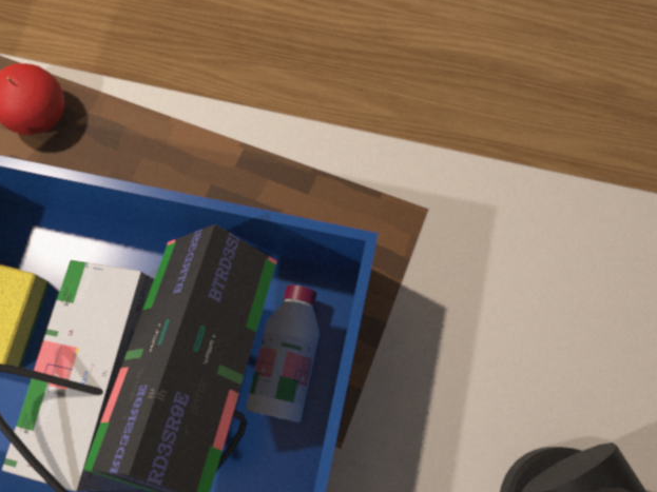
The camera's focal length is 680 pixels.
Query: Please compute the straight-line distance between the box @ column 185, row 367 and the point at column 4, row 229.
Result: 32.2 centimetres
Query: Check whether the point at column 307, row 48 lies at a greater depth than the box @ column 185, row 367.
Result: yes
Query: Please estimate how far the point at column 307, row 48 lies from the bottle @ column 286, row 357.
Result: 98.4 centimetres
